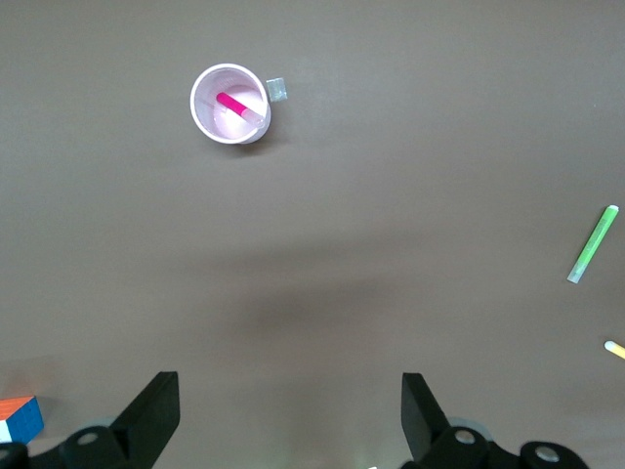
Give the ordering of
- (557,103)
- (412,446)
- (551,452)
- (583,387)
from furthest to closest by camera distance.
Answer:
(583,387)
(557,103)
(412,446)
(551,452)

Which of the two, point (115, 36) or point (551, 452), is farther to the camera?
point (115, 36)

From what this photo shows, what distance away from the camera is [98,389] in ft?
2.014

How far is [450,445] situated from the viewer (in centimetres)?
10.1

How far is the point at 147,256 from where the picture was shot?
0.573 meters

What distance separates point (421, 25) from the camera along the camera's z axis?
51.9cm

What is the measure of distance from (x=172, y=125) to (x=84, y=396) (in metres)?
0.462

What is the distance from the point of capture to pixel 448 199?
1.866ft

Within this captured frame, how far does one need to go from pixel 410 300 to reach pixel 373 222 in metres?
0.140

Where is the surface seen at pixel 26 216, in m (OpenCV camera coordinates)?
(-0.428, -0.033, 0.556)

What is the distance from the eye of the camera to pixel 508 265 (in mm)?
592

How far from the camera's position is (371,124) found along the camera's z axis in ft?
1.784

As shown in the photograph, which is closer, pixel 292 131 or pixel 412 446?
pixel 412 446

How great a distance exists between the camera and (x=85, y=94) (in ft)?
1.721

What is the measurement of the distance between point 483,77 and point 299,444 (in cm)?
64.9

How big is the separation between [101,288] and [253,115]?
367mm

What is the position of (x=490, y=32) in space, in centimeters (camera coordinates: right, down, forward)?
(24.4, -28.7, 52.3)

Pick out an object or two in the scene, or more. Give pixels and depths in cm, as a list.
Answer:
- pink cup (207, 111): 50.6 cm
